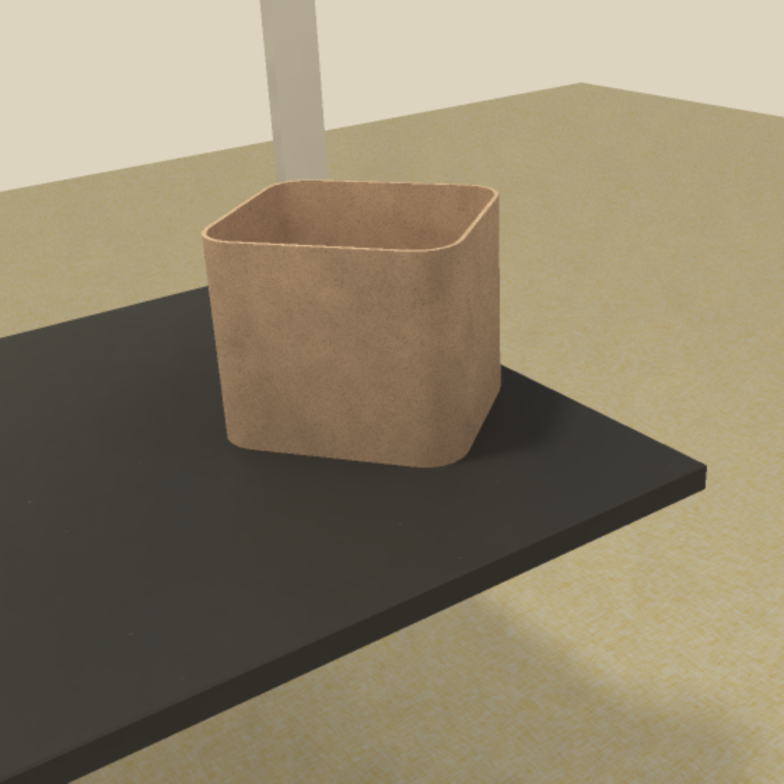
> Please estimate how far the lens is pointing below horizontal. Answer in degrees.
25°
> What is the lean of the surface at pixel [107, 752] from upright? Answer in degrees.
0°
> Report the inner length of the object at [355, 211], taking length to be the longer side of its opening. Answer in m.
0.256 m
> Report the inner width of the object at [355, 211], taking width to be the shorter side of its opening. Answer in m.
0.225 m
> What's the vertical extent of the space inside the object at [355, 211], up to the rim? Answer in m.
0.220 m
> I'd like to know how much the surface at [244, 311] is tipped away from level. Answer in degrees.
90°
